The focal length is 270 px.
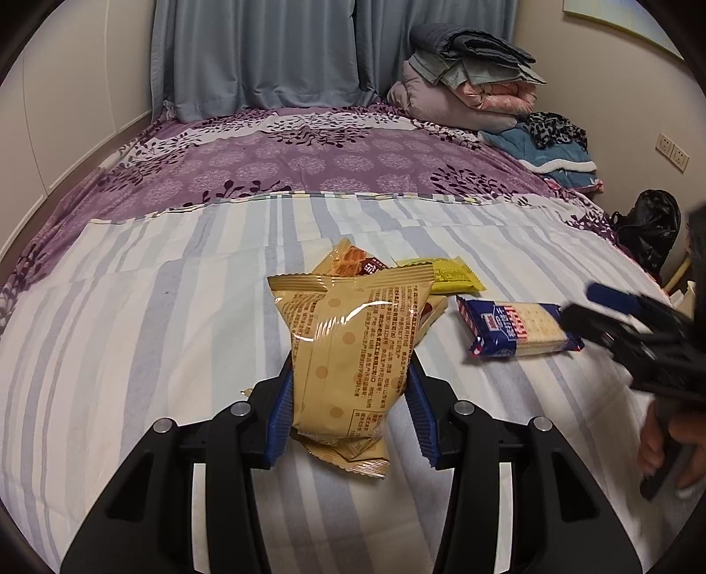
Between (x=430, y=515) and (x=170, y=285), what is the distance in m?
0.28

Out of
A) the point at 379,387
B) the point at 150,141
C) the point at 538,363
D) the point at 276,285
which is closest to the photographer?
the point at 379,387

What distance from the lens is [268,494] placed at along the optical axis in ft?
0.37

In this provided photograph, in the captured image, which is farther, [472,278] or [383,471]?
[472,278]

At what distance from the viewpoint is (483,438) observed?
6.1cm

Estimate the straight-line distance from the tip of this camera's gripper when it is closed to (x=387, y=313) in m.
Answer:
0.03

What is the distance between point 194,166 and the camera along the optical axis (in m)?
0.56

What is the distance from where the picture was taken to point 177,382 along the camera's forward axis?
0.507ft

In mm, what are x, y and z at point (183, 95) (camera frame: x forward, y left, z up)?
(796, 734, 855)

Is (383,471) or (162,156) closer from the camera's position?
(383,471)

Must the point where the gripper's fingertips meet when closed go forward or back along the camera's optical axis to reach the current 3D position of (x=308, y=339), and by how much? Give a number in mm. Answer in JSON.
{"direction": "back", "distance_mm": 23}

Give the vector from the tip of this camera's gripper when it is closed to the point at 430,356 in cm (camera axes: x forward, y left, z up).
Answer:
(5.7, -5.9, -1.4)

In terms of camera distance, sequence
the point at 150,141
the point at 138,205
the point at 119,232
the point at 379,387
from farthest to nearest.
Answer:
the point at 150,141, the point at 138,205, the point at 119,232, the point at 379,387

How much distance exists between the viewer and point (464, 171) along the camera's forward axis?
67.6cm

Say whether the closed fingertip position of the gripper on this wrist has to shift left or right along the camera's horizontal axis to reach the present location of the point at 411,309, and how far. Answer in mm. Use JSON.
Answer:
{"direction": "right", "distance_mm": 27}

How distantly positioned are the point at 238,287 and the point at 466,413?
0.697 feet

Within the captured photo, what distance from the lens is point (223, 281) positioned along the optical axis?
23.6 centimetres

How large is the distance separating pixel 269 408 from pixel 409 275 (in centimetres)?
8.4

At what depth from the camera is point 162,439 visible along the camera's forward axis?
55 mm

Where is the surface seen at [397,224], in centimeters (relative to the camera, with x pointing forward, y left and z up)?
(39.6, -7.2, 9.8)

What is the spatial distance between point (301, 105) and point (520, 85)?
1.06 metres

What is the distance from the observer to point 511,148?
0.92 metres

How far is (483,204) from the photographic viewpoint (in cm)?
53.9

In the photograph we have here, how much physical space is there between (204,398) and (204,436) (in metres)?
0.10

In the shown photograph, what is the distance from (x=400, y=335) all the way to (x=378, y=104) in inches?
52.49

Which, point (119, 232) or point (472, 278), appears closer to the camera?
point (472, 278)

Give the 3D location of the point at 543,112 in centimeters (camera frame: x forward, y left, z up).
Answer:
(89.0, -98.7, 90.2)
